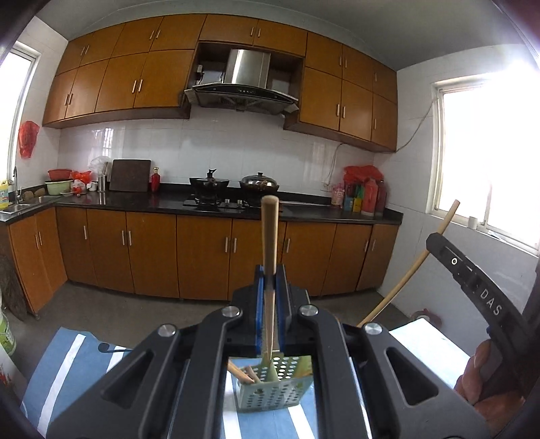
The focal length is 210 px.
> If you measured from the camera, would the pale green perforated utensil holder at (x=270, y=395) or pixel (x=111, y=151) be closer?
pale green perforated utensil holder at (x=270, y=395)
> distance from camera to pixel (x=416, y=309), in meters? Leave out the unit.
1.359
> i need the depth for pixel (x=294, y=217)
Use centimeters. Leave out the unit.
140.8
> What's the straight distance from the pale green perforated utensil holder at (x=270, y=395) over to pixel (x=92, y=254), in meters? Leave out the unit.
1.585
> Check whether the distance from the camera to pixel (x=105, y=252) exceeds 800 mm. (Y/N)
Y
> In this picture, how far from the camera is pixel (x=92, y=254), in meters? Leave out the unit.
1.119
